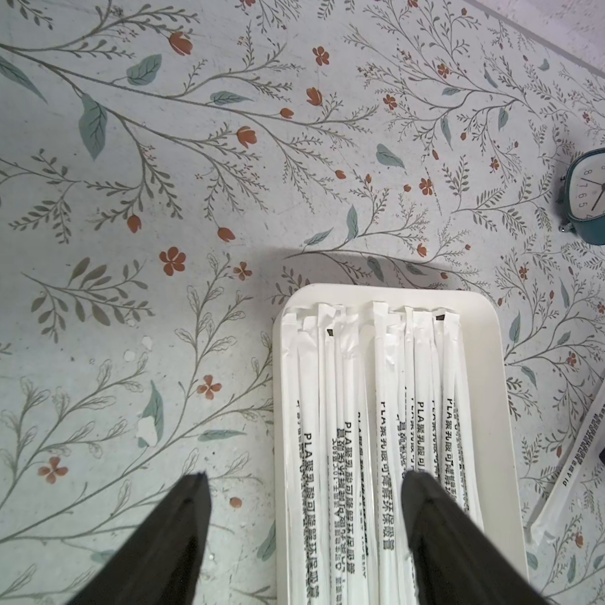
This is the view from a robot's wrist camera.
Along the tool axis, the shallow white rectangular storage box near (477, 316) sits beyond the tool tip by 7.1 inches.
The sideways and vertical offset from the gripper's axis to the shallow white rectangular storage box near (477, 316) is 5.1 inches right and 1.9 inches down.
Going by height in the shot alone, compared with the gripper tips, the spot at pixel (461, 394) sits higher.
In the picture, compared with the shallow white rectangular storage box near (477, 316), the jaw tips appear lower.
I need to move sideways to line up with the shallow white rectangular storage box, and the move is 5.1 inches right.
